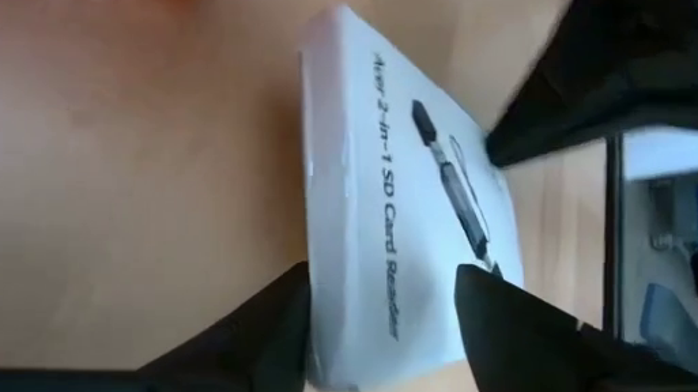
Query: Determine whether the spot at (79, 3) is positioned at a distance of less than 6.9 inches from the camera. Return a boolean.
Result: True
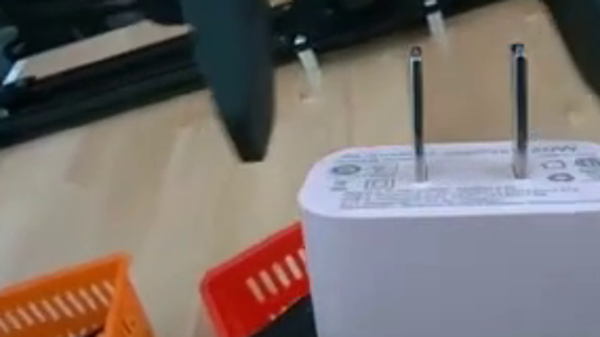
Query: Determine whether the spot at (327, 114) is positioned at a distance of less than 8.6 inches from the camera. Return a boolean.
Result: False
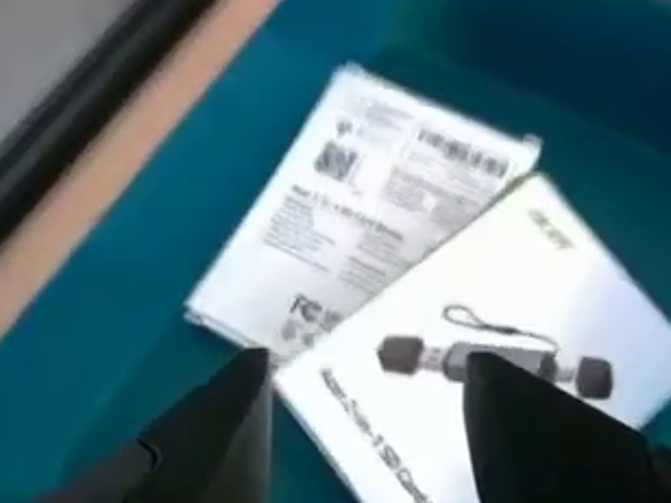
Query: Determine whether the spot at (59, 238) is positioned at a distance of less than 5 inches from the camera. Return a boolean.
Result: False
